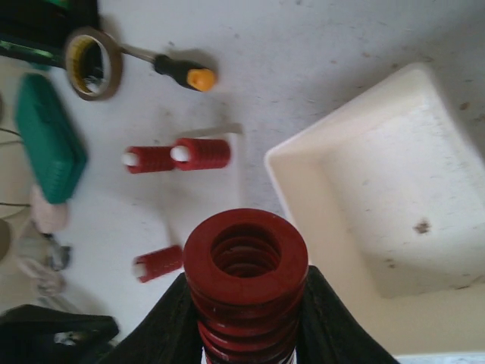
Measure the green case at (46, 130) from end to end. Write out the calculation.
Real size ≈ 23.0 cm
Opposite edges: (25, 76), (71, 194)
Apparent size = √((71 - 25)² + (194 - 76)²) = 127 px
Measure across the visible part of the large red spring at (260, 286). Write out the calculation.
Real size ≈ 2.8 cm
Opposite edges: (189, 286), (303, 286)
Apparent size = 303 - 189 = 114 px
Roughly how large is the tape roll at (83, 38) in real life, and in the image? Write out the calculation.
Real size ≈ 9.6 cm
Opposite edges: (93, 28), (93, 100)
Apparent size = 100 - 28 = 72 px
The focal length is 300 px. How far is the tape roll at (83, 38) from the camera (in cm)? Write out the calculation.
Distance from the camera = focal length · real size / apparent size = 300 · 9.6 / 72 = 40.0 cm
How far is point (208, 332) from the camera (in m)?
0.077
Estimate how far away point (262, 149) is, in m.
0.288
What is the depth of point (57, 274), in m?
0.604
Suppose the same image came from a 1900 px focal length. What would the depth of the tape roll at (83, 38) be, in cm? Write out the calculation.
Distance from the camera = focal length · real size / apparent size = 1900 · 9.6 / 72 = 253.3 cm
